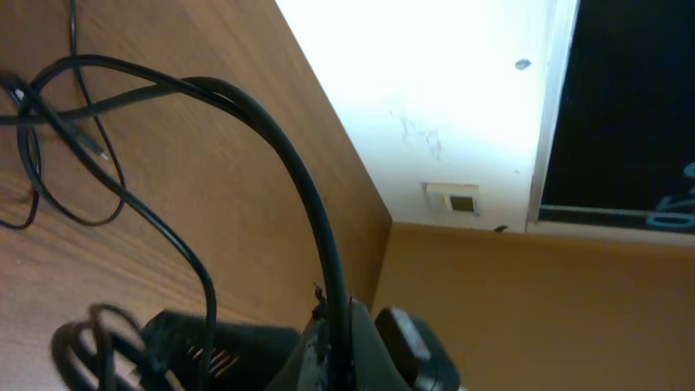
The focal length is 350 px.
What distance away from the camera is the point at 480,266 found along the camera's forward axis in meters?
0.96

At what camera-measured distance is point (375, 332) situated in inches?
2.97

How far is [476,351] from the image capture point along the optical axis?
856 millimetres

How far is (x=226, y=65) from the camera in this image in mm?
438

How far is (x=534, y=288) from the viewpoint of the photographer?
0.89 metres

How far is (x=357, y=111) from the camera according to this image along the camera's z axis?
0.69 metres

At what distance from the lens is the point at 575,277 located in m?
0.88

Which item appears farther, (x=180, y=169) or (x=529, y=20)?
(x=529, y=20)

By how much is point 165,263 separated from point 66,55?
0.21 meters

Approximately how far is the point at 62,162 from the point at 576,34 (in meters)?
0.62

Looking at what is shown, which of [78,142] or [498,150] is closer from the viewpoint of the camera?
[78,142]

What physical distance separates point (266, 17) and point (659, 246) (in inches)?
40.16

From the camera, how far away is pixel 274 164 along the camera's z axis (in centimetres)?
54.0

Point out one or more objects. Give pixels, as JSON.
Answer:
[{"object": "thick black wire", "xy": [310, 206]}]

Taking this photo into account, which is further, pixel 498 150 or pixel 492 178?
pixel 492 178

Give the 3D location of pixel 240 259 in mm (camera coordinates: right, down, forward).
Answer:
(-148, 87, 485)

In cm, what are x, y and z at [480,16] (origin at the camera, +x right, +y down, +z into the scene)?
(17.3, -23.4, 45.7)

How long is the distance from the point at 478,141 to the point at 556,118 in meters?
0.14
